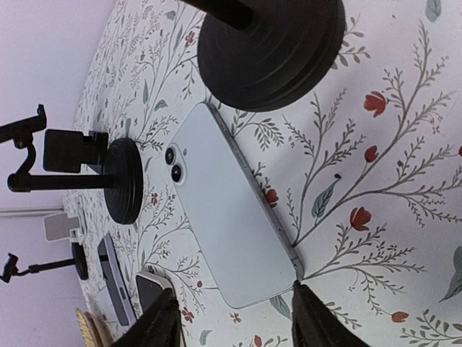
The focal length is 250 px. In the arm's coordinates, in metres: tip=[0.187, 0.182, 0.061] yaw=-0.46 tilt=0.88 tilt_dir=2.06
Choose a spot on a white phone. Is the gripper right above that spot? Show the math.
White phone: pixel (254, 263)
Where the gripper would land: (293, 267)
Error right in the picture ~ -0.027 m
Error up in the picture ~ -0.003 m
Picture right, in the arm's axes = (cos(yaw), sin(yaw)) = (cos(-0.46), sin(-0.46)) = (0.896, -0.444)
Picture up, in the arm's axes = (-sin(yaw), cos(yaw)) = (0.444, 0.896)
Move = error right * picture right + error up * picture up = -0.027 * (0.896, -0.444) + (-0.003) * (0.444, 0.896) = (-0.026, 0.009) m
New position = tip + move = (0.187, 0.182) + (-0.026, 0.009) = (0.161, 0.191) m
Length of the move = sqrt((-0.026)**2 + 0.009**2) = 0.028 m
Lined up (within 0.02 m)? 0.028 >= 0.02, so no
